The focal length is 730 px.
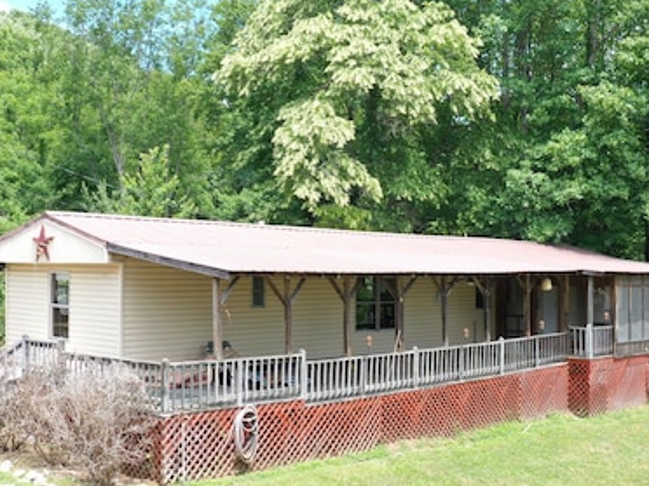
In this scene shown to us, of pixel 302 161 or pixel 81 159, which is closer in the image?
pixel 302 161

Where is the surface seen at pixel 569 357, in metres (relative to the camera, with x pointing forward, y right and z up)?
(17.57, 6.07, -2.85)

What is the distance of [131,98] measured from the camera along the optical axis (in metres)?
36.2

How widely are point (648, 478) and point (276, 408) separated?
6.79 meters

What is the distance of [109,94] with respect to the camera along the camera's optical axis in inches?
1444

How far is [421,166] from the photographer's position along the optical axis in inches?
1093

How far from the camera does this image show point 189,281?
1438 cm

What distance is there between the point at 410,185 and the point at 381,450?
15.5 meters

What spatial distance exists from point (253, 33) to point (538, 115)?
11097 millimetres

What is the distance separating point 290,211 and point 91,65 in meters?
14.3

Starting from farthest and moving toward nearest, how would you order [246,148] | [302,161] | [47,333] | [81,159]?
[81,159]
[246,148]
[302,161]
[47,333]

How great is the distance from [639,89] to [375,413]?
1913 centimetres

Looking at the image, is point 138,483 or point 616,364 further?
point 616,364

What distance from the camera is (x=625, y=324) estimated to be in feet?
60.3

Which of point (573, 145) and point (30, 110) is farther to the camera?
point (30, 110)

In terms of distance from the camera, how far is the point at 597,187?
25.9m

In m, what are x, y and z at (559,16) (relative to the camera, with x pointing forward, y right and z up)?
(28.49, 9.18, 8.84)

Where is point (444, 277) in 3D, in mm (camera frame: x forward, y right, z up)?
(15778, 2608, -761)

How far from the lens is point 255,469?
11.2 m

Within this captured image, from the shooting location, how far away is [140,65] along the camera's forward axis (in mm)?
38617

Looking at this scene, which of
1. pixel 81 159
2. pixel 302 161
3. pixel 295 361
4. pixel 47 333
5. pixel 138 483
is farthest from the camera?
pixel 81 159

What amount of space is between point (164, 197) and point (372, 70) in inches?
405

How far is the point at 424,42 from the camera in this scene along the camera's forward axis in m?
26.1
